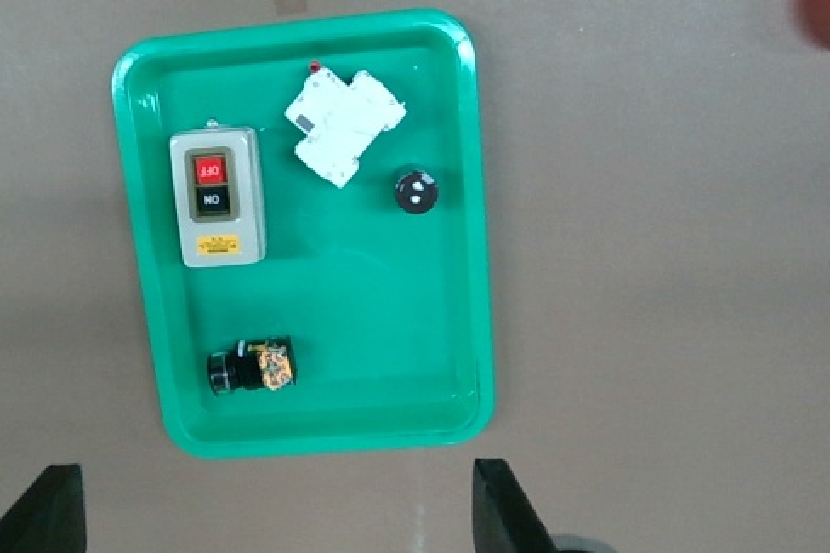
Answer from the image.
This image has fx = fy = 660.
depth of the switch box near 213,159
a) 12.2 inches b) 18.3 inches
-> b
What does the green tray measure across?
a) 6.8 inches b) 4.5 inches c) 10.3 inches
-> c
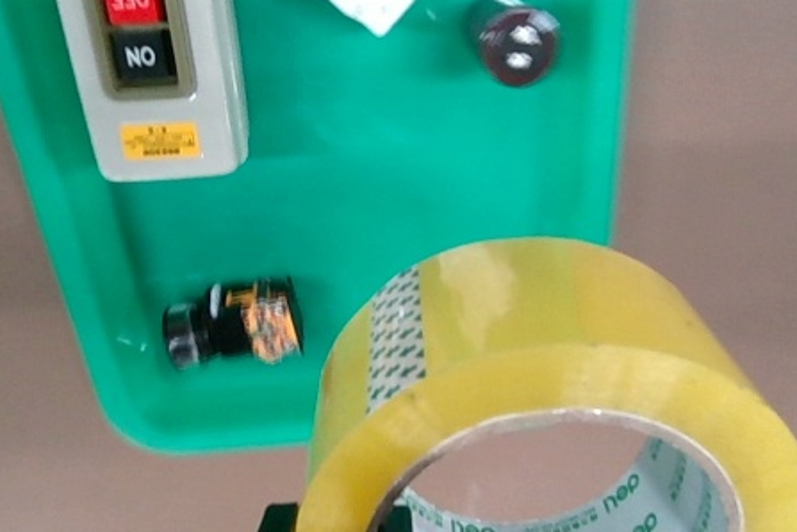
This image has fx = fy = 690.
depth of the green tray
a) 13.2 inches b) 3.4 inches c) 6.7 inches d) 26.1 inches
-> a
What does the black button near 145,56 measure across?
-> 0.9 inches
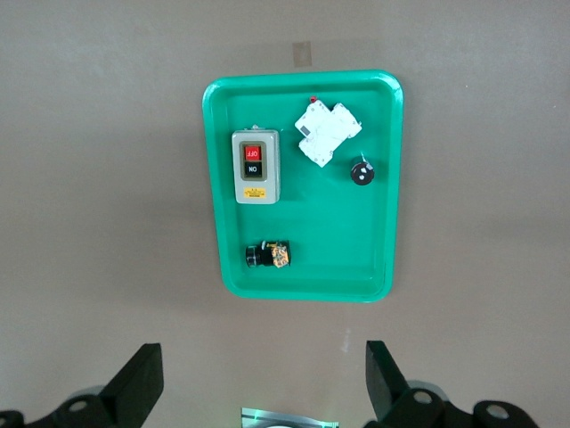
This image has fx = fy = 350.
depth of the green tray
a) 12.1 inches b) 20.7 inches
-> b
